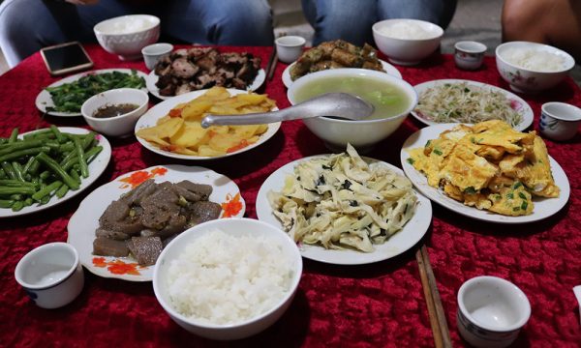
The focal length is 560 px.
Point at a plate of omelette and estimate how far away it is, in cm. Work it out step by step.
Pixel: (485, 172)
Edges: (402, 151), (568, 191)
Size in the image = √((568 − 402)² + (191 − 151)²) = 171 px
True size ≈ 19.2 cm
Depth = focal length × true size ÷ size in the image = 560 × 19.2 ÷ 171 = 62.9 cm
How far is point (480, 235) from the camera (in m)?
0.62
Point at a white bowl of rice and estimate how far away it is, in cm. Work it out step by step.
Pixel: (229, 276)
Edges: (155, 292), (300, 263)
Size in the image = √((300 − 155)² + (292 − 263)²) = 148 px
True size ≈ 13.4 cm
Depth = focal length × true size ÷ size in the image = 560 × 13.4 ÷ 148 = 50.7 cm
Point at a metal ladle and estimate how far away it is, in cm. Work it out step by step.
Pixel: (302, 110)
Edges: (201, 122), (370, 104)
Size in the image = √((370 − 201)² + (122 − 104)²) = 170 px
True size ≈ 21.1 cm
Depth = focal length × true size ÷ size in the image = 560 × 21.1 ÷ 170 = 69.5 cm
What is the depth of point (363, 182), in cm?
62.7
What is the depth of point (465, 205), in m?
0.63
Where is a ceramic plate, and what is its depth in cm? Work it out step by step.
Pixel: (121, 187)
Edges: (75, 246), (222, 175)
Size in the image = √((222 − 75)² + (246 − 175)²) = 163 px
True size ≈ 18.6 cm
Depth = focal length × true size ÷ size in the image = 560 × 18.6 ÷ 163 = 63.9 cm
